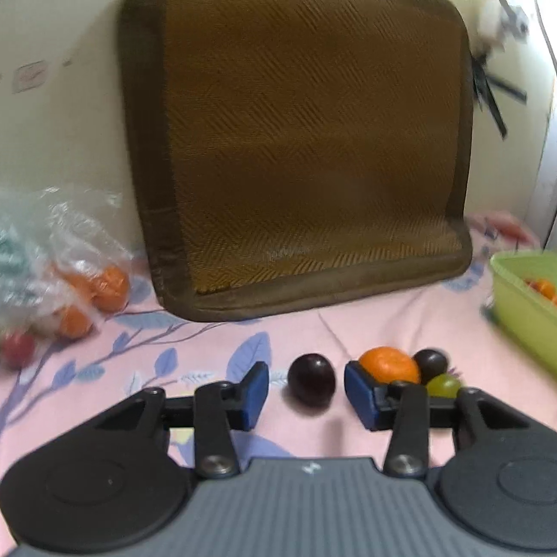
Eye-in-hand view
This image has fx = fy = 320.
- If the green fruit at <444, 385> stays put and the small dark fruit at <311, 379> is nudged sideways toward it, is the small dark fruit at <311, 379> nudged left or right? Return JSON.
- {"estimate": "right"}
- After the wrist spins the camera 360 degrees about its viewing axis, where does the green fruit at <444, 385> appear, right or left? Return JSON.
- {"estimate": "right"}
